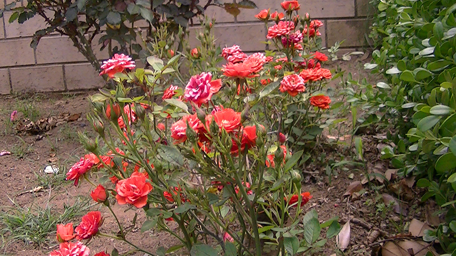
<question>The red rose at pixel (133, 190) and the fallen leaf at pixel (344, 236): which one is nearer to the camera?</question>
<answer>red rose</answer>
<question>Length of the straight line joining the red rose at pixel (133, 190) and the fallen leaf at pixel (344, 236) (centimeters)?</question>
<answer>44.0</answer>
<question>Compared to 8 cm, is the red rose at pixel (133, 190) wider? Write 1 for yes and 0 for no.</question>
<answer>0</answer>
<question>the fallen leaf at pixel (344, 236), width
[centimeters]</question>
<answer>2.2</answer>
